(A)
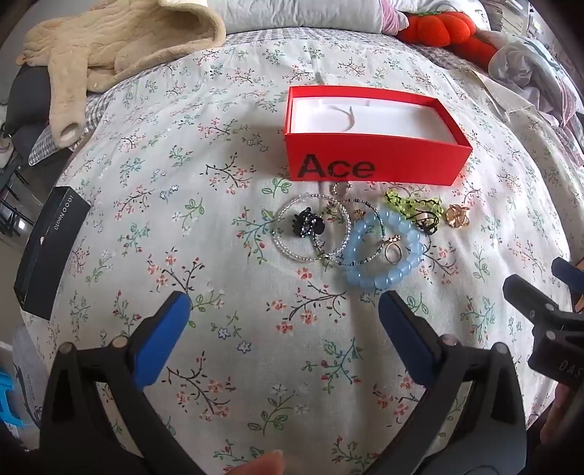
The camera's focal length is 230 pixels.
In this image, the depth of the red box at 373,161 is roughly 7.1in.
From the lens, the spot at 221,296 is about 6.5in away.
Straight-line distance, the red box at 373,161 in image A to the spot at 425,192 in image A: 2.6in.
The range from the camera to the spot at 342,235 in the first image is 7.3in.
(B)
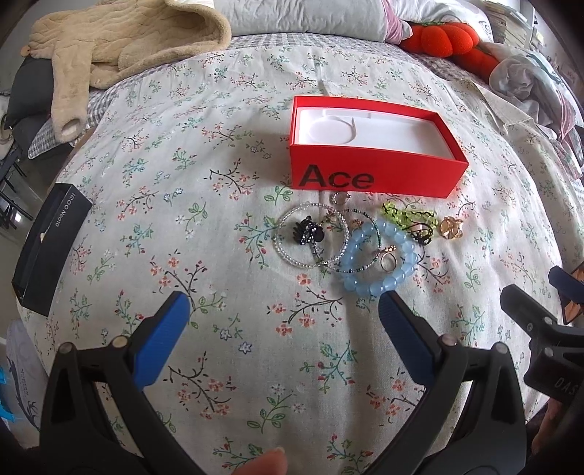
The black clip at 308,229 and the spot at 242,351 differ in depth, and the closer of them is the spot at 242,351.
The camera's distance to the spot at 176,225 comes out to 8.2in.
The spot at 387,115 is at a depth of 8.4in.
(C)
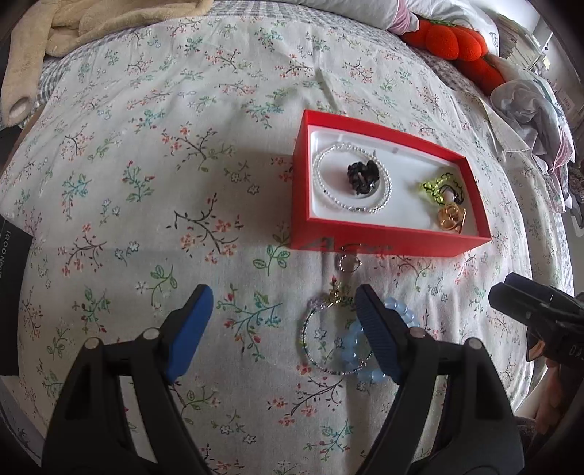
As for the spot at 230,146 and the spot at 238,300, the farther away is the spot at 230,146.
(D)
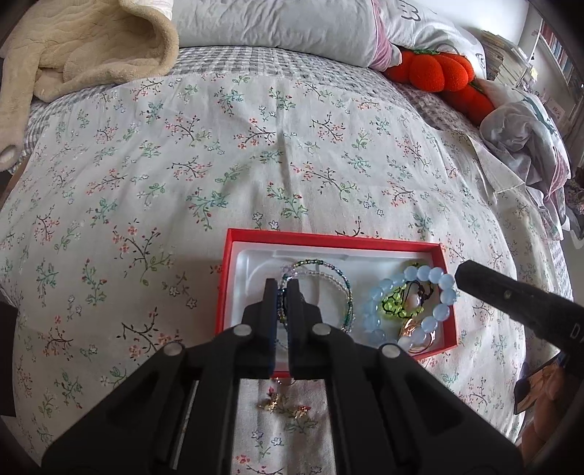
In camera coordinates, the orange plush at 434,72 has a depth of 17.0in.
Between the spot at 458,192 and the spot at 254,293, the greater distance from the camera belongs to the spot at 458,192.
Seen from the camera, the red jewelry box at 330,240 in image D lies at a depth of 6.1in.
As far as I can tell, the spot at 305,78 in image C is 10.9in from the camera.
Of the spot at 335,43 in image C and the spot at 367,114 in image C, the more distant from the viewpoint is the spot at 335,43 in image C.
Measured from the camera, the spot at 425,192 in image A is 7.4in away.
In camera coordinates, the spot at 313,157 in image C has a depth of 6.2in.
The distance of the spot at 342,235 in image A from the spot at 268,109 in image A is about 7.9in.
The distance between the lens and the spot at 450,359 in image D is 6.4in.
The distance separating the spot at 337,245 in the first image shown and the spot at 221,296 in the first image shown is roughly 4.0in.
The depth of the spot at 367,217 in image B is 7.7in.
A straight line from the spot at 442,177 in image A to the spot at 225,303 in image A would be 9.2in long.
